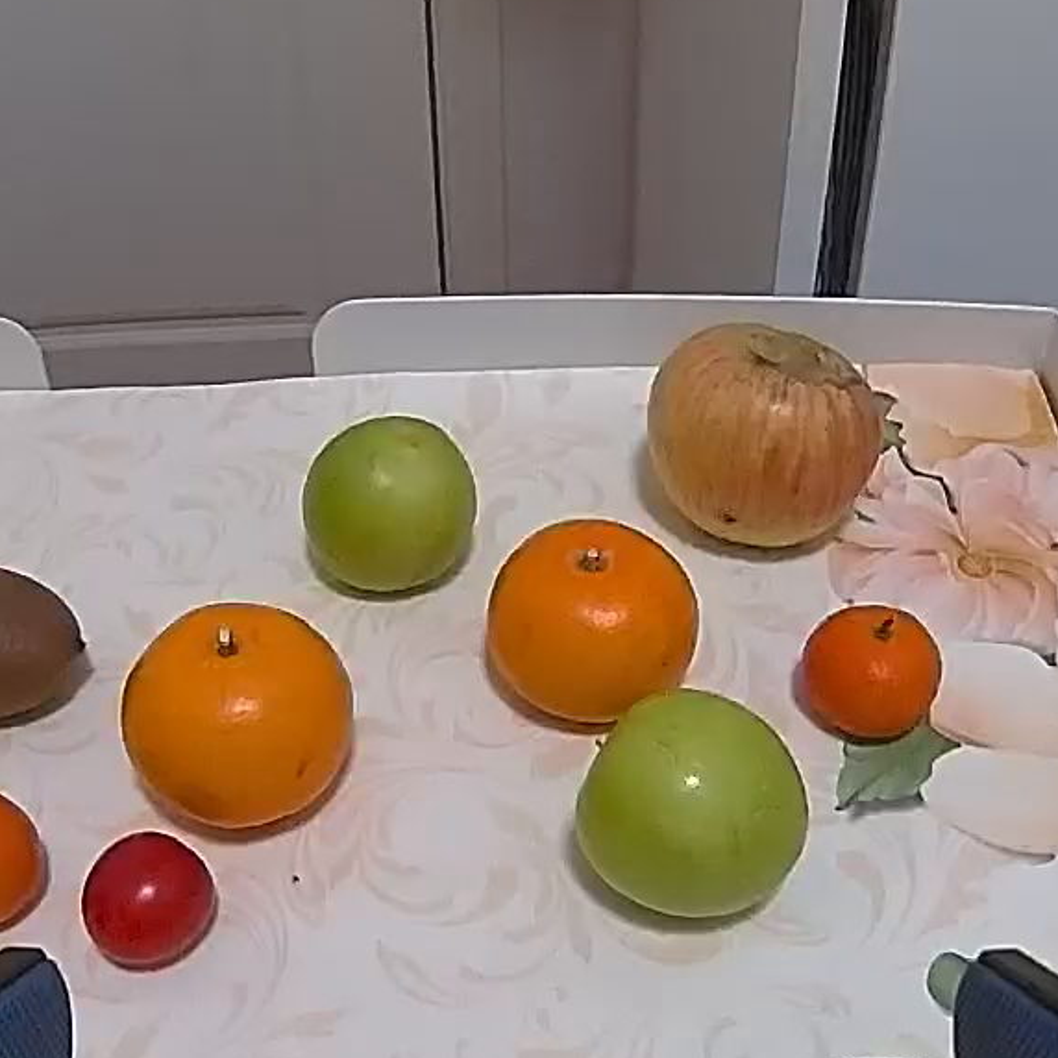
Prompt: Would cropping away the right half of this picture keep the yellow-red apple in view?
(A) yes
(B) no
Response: (B) no

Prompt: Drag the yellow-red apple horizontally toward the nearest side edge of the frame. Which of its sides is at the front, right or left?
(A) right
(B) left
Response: (A) right

